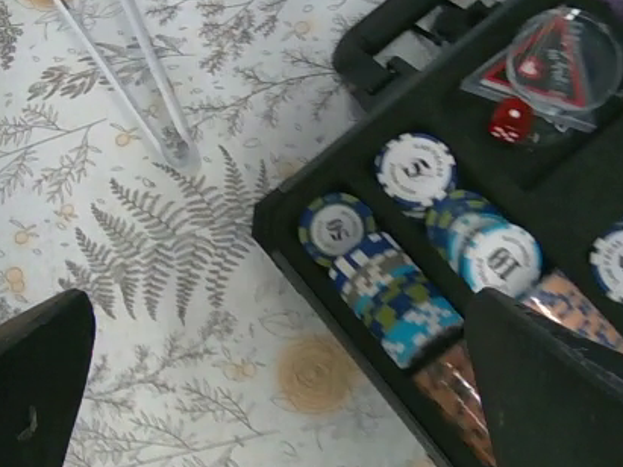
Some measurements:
Is it the case that the spot at [372, 310] is closer to the camera than the spot at [302, 434]? Answer: yes
Camera distance of the spot at [441, 158]? Roughly is fine. Don't use digits. Answer: thirty-five centimetres
Not the pixel distance, the real one: how far is the spot at [196, 331] from the spot at [372, 310]? Roughly is fine. Don't use digits. Answer: twelve centimetres
Estimate the camera's range to the spot at [231, 85]. Roughly is fine. Don't use digits. Answer: forty-one centimetres
Tell me the distance from the viewpoint to the spot at [537, 304]. Roughly is fine. Don't use digits. Answer: thirty-one centimetres
